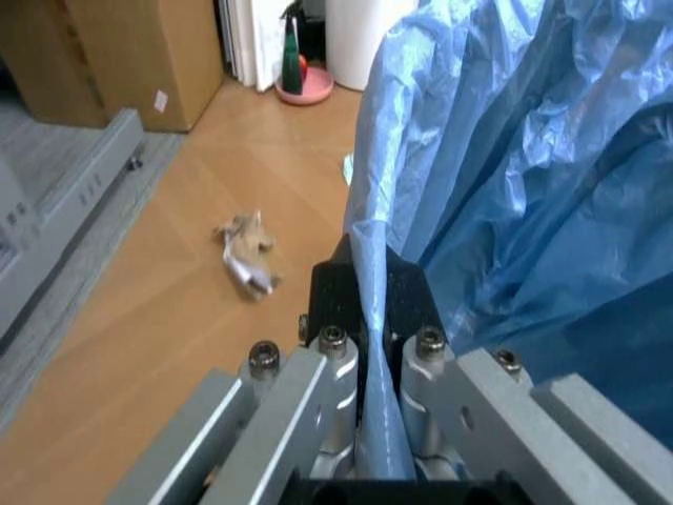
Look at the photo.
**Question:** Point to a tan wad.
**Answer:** x=248, y=253

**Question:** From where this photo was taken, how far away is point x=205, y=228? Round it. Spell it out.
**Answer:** Seventy-six centimetres.

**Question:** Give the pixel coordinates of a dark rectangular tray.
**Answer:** Not visible.

